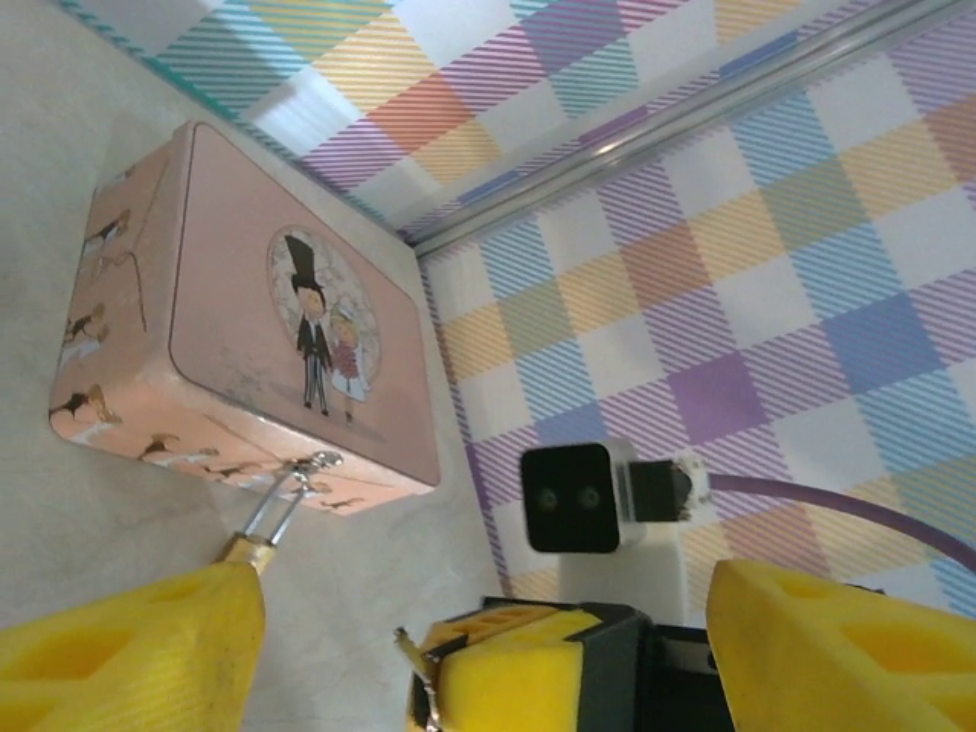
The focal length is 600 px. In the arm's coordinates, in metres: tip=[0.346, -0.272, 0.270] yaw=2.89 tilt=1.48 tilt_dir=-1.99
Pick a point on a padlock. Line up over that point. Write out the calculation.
Padlock: pixel (253, 549)
Where the gripper would land: left of the picture
Gap right in the picture ≈ 0.123 m
Gap up in the picture ≈ 0.164 m
Picture right, in the arm's axes = (cos(yaw), sin(yaw)) = (cos(2.89), sin(2.89)) = (-0.969, 0.249)
Picture up, in the arm's axes = (-sin(yaw), cos(yaw)) = (-0.249, -0.969)
Move = gap right · picture right + gap up · picture up = 0.123 · (-0.969, 0.249) + 0.164 · (-0.249, -0.969) = (-0.160, -0.128) m
New position = tip + move = (0.346, -0.272) + (-0.160, -0.128) = (0.186, -0.400) m
Distance to move = √((-0.160)² + (-0.128)²) = 0.205 m
Lined up before moving (within 0.02 m)? 0.205 ≥ 0.02, so no
